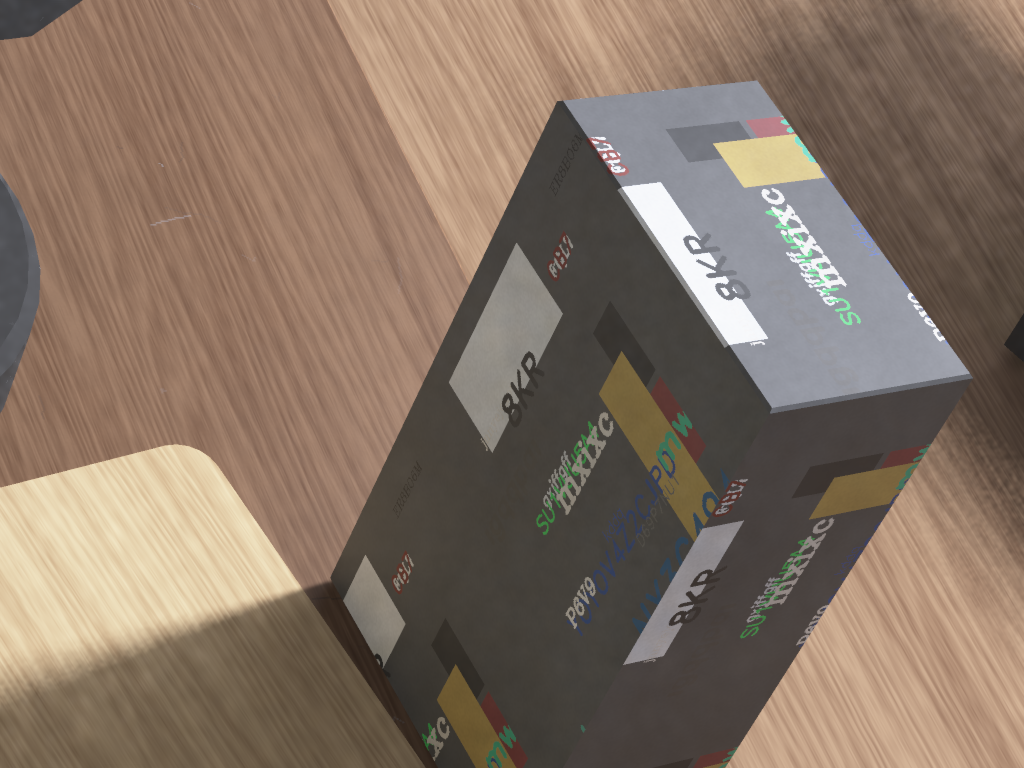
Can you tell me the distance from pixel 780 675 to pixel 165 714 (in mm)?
148

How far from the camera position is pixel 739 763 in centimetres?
206.0

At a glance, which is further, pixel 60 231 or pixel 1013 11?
pixel 1013 11

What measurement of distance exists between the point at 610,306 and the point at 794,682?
4.628 ft

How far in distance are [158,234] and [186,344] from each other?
0.041m

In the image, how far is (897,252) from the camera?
2.471m

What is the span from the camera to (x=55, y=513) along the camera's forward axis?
0.839 meters

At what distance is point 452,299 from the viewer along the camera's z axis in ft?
3.107

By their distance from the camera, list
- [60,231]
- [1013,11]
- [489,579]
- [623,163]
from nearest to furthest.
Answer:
[623,163], [489,579], [60,231], [1013,11]

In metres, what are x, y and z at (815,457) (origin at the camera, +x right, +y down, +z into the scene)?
(0.065, 0.016, 0.722)

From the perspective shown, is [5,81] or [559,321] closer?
[559,321]

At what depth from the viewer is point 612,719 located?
77.2 centimetres

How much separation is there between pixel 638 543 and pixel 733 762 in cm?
133.6

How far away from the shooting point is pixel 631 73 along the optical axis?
2509mm

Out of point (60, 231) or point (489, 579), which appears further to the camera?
point (60, 231)

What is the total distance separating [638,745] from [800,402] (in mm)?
123

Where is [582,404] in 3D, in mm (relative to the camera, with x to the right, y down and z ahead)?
(16, 5, 753)

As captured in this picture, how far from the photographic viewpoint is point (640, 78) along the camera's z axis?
2509mm

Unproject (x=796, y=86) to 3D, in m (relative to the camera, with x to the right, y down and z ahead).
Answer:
(0.218, -0.228, 2.571)

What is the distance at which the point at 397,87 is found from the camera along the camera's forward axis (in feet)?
7.876

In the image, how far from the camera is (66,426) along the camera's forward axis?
862 mm

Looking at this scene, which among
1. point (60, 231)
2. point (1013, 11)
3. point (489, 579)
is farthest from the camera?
point (1013, 11)

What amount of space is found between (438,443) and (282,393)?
103mm
